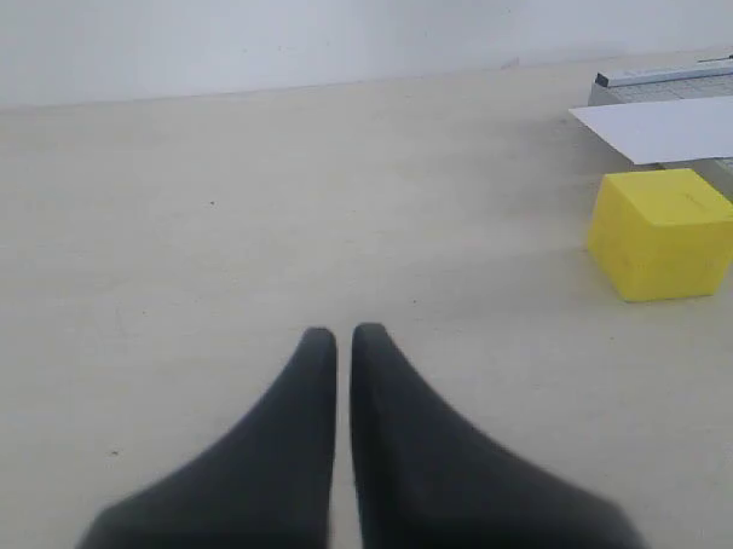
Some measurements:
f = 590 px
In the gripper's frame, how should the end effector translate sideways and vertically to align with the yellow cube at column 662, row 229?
Right: 18.0 cm; down: 4.7 cm.
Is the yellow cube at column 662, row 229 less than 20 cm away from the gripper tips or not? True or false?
False.
